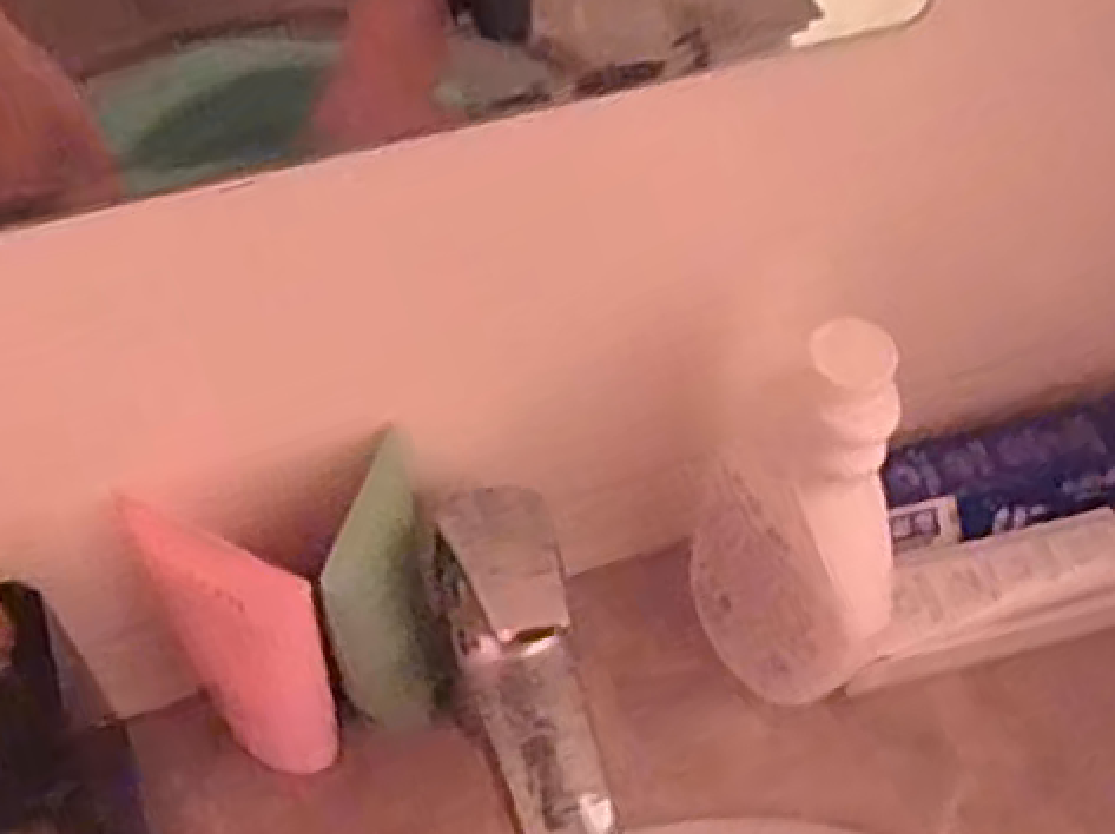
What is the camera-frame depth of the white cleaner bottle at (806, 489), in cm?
53.2
